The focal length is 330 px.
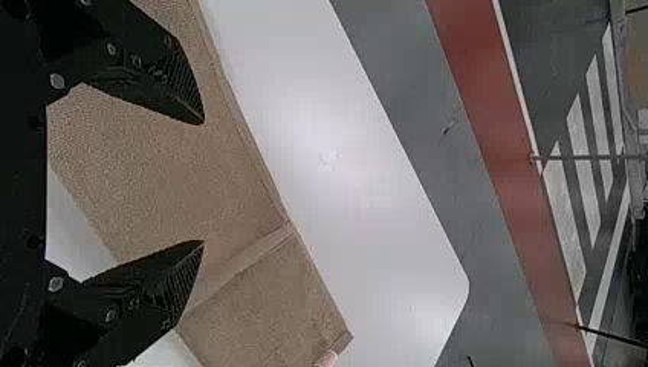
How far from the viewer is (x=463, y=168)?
2203 millimetres

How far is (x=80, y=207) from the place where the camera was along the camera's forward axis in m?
0.264

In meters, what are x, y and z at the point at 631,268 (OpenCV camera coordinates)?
(5.288, 1.483, 5.635)

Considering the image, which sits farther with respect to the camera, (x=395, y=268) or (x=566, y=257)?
(x=566, y=257)

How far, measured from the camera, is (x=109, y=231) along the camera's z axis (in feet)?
0.910

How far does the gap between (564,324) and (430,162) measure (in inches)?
121.73

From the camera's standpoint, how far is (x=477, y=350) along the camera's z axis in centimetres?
238.7

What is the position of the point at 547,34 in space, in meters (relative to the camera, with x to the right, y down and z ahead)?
(2.154, -1.422, 3.153)

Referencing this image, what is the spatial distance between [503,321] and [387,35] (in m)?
2.390

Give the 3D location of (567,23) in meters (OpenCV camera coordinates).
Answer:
(2.608, -1.696, 3.506)

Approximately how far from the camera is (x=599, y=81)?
14.217ft

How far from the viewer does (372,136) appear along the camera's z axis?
1.644 ft

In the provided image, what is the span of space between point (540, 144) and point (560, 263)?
1367 millimetres

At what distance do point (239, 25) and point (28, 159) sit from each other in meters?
0.314

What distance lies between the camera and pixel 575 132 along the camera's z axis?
369.7 centimetres

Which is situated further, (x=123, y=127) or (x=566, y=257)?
(x=566, y=257)

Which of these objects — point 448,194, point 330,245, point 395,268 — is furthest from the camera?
point 448,194

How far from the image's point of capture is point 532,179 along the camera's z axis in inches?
116.56

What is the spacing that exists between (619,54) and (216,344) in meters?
6.746

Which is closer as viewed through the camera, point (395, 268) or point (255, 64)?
point (255, 64)

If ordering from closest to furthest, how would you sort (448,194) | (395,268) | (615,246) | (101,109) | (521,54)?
(101,109)
(395,268)
(448,194)
(521,54)
(615,246)

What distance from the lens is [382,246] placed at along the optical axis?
527 mm

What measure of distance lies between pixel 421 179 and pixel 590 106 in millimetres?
3640
